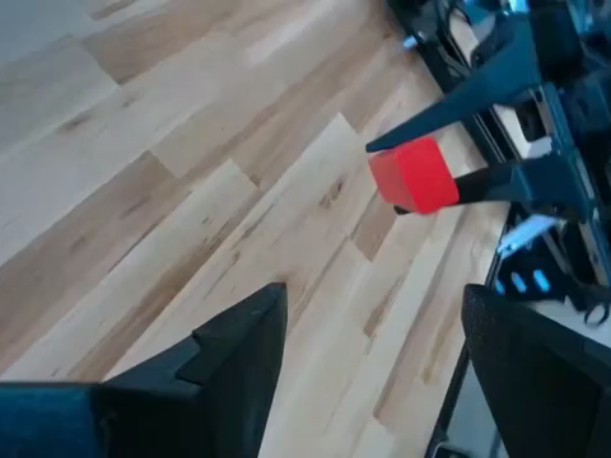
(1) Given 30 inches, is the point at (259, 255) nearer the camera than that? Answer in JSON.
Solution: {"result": true}
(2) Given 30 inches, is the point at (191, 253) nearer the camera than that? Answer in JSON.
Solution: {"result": true}
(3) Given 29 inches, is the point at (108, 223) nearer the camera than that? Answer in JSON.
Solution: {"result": true}
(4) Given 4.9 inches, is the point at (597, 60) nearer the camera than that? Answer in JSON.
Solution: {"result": false}
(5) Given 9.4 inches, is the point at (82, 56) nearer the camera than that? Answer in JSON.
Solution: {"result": false}
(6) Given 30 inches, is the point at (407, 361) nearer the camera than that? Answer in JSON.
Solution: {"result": true}
